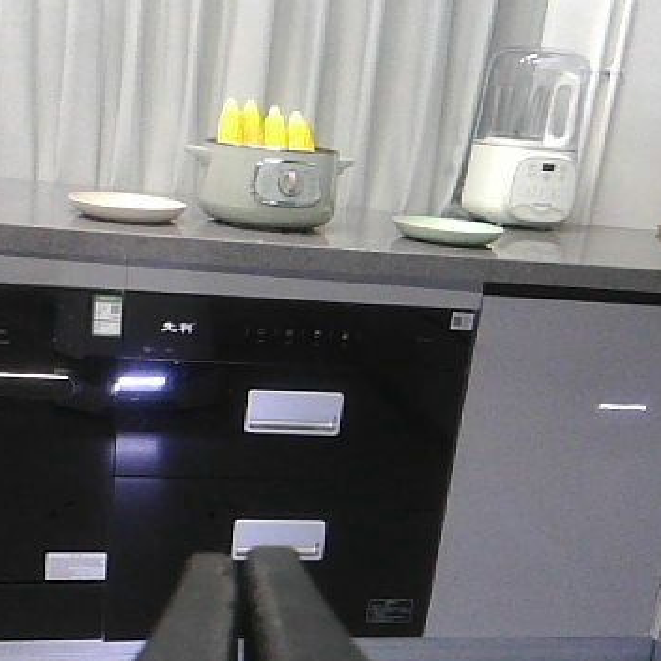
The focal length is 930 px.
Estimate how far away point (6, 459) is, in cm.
147.1
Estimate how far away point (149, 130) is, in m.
1.983
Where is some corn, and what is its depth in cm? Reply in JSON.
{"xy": [263, 124], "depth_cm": 169.6}
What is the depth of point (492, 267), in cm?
151.1
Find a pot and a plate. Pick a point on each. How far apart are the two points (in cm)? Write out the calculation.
Pot: at (269, 186), depth ≈ 150.9 cm
Plate: at (126, 205), depth ≈ 159.6 cm
Gap across the image ≈ 24.2 cm
Depth gap = 159.6 − 150.9 = 8.7 cm
Distance = √(gap across the image² + depth gap²) = √(24.2² + 8.7²) = 25.7 cm
